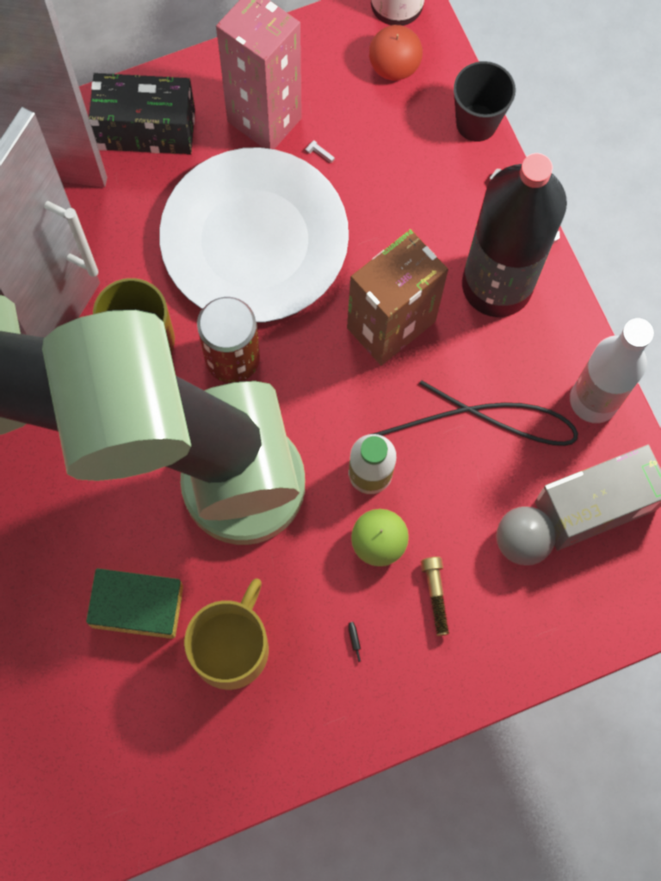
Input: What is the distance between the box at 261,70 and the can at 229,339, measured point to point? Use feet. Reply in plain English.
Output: Close to 1.0ft.
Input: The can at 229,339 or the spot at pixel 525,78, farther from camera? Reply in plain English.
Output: The spot at pixel 525,78 is farther.
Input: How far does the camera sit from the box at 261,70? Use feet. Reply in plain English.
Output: Its depth is about 5.1ft.
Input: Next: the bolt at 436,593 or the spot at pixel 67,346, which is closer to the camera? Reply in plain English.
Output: Should be the spot at pixel 67,346.
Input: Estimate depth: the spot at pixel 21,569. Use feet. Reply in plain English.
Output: It's 5.3ft away.
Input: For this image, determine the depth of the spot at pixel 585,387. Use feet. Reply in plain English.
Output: That's 5.2ft.
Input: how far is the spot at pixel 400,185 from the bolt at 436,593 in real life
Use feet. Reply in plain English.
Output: About 1.7ft, straight-line.
